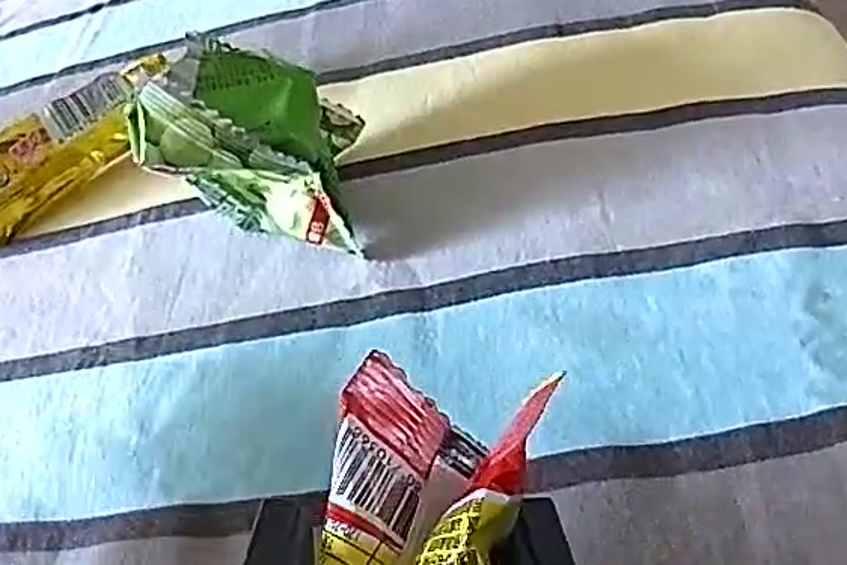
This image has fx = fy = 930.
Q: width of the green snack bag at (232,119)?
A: 4.9 cm
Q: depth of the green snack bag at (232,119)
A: 20.6 cm
